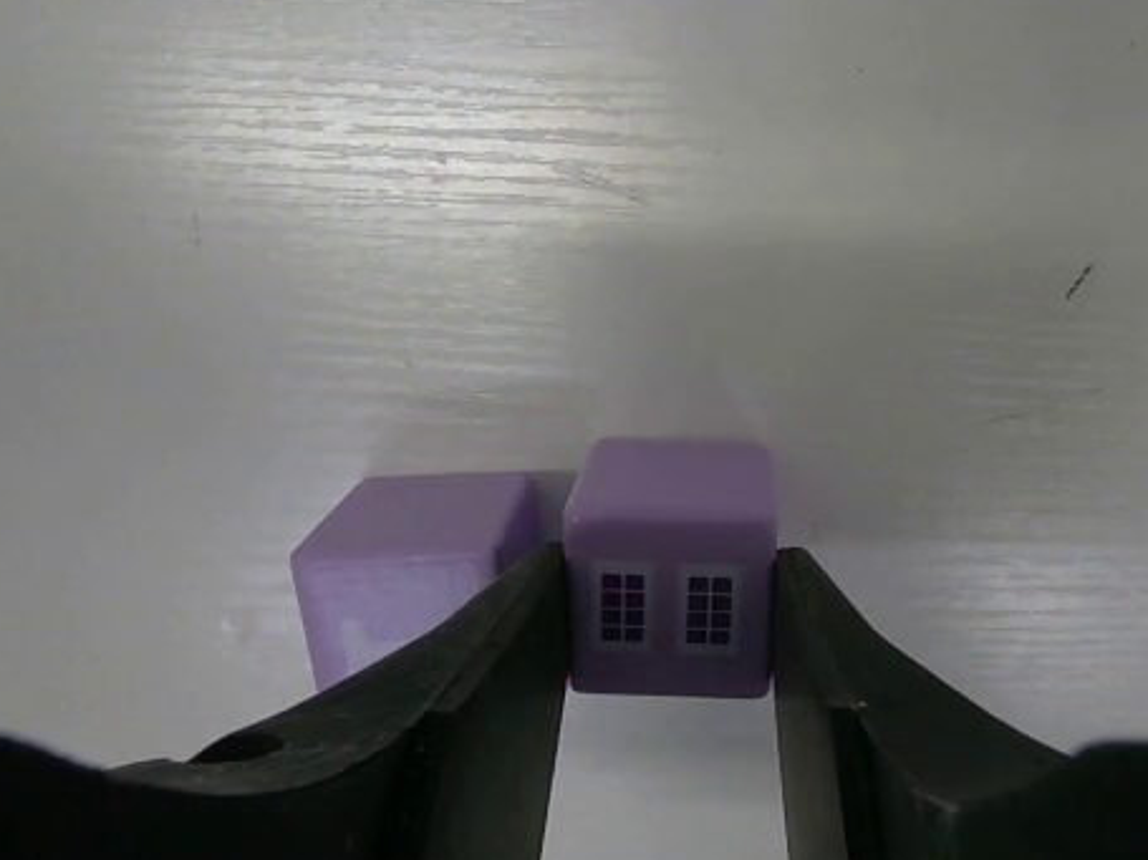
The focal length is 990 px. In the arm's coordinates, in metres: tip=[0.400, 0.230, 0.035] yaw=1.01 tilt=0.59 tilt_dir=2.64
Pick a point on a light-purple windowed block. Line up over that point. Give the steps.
Light-purple windowed block: at (669, 563)
Going straight down, the gripper lands at: (669, 568)
Offset right in the picture ≈ 0.001 m
Offset up in the picture ≈ 0.006 m
Picture right, in the arm's axes = (cos(yaw), sin(yaw)) = (cos(1.01), sin(1.01)) = (0.532, 0.847)
Picture up, in the arm's axes = (-sin(yaw), cos(yaw)) = (-0.847, 0.532)
Move = offset right · picture right + offset up · picture up = 0.001 · (0.532, 0.847) + 0.006 · (-0.847, 0.532) = (-0.005, 0.004) m
New position = tip + move = (0.400, 0.230) + (-0.005, 0.004) = (0.395, 0.234) m
Distance to move = √((-0.005)² + 0.004²) = 0.006 m
Lined up already (within 0.02 m)? 0.006 < 0.02, so yes
